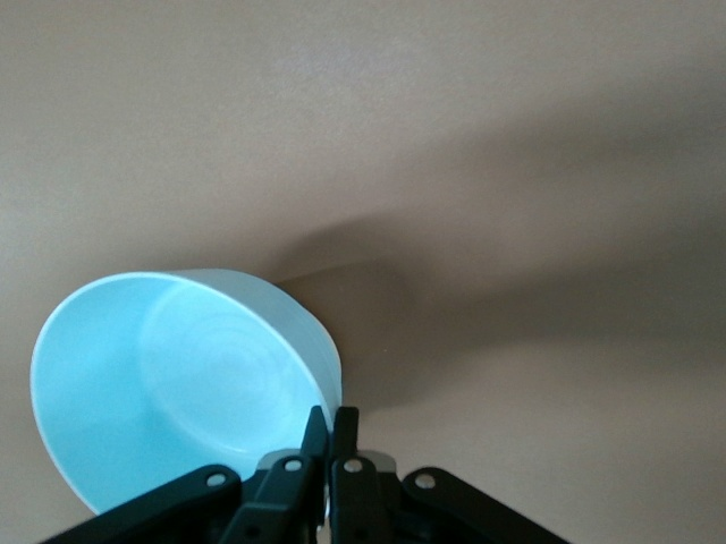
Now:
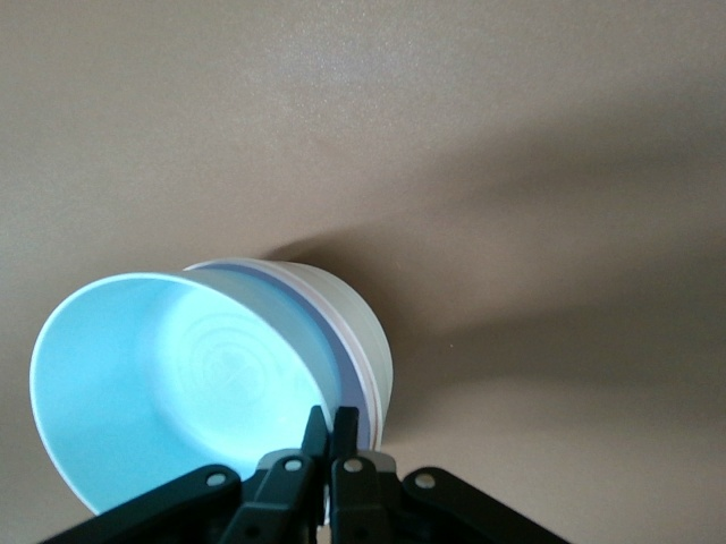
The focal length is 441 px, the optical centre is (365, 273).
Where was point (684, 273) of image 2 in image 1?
[551, 298]
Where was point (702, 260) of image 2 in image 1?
[562, 288]
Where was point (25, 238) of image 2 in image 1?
[40, 266]
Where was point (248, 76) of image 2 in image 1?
[219, 145]
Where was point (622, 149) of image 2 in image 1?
[499, 207]
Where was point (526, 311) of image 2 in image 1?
[439, 325]
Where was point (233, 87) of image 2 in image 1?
[207, 153]
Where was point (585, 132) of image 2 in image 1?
[473, 194]
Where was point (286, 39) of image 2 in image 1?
[247, 118]
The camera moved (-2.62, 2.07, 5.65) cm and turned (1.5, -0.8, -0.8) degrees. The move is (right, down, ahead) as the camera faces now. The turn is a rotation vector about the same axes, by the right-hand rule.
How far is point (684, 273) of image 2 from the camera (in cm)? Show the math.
In image 1: (551, 298)
Lens distortion: small
With the camera's turn undone = (551, 298) rotated by (-1.5, 0.8, 0.8) degrees = (558, 312)
Parallax in x = 558 - 684 = -126 px
Pixels from centre = 558 - 365 = 193 px
Depth = (focal length · move right - pixels from centre · move ahead) / parallax = (441 · (-2.62) - 193 · 5.65) / (-126) = (-1155.42 - 1090.45) / (-126) = -2245.87 / (-126) = 17.8 cm
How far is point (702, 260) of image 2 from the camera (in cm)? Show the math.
In image 1: (562, 288)
Lens distortion: small
With the camera's turn undone = (562, 288) rotated by (-1.5, 0.8, 0.8) degrees = (569, 303)
Parallax in x = 569 - 702 = -133 px
Pixels from centre = 569 - 365 = 204 px
Depth = (focal length · move right - pixels from centre · move ahead) / parallax = (441 · (-2.62) - 204 · 5.65) / (-133) = (-1155.42 - 1152.6) / (-133) = -2308.02 / (-133) = 17.4 cm
